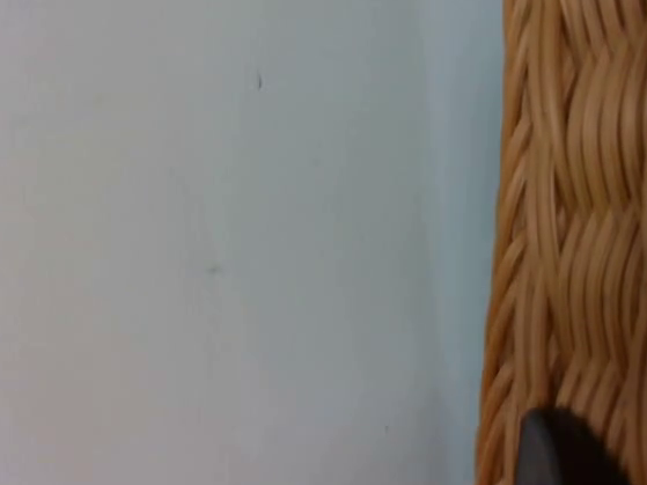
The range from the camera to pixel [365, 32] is 11.0 in.
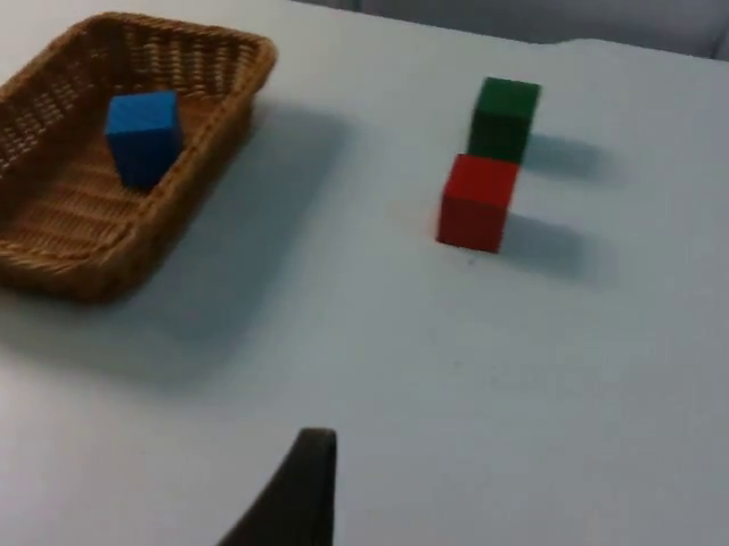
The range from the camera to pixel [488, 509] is 15.6 in.
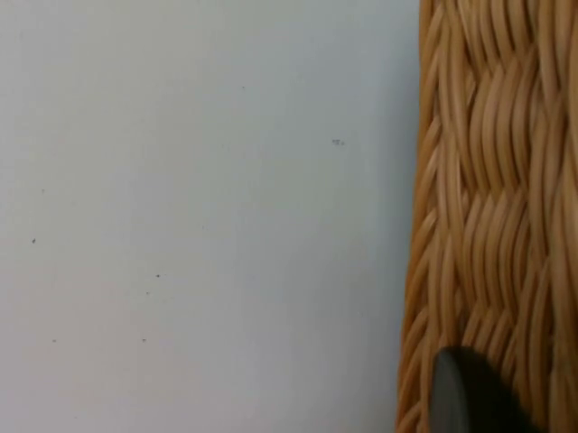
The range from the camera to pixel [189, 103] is 7.8 in.
